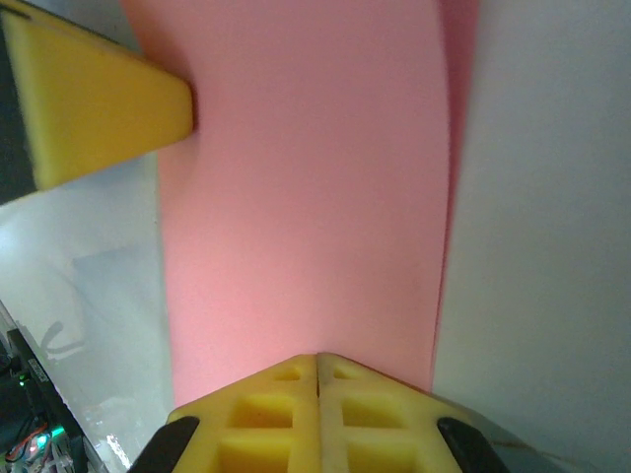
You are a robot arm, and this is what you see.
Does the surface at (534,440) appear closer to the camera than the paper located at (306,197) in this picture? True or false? True.
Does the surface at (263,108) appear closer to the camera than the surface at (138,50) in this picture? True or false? True.
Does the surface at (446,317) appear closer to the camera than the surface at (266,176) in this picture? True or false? True.
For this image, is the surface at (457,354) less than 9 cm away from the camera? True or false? True.
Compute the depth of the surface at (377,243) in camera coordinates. 7.5 cm.
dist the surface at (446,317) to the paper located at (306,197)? 3.8 cm.
